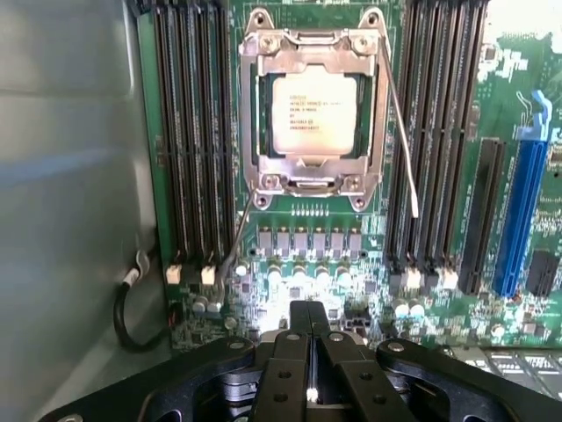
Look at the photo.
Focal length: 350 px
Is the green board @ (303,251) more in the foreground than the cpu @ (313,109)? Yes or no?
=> No
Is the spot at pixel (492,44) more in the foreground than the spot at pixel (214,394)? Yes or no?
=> No
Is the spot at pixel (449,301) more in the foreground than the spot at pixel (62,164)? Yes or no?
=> No
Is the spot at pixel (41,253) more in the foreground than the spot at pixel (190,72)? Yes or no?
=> Yes
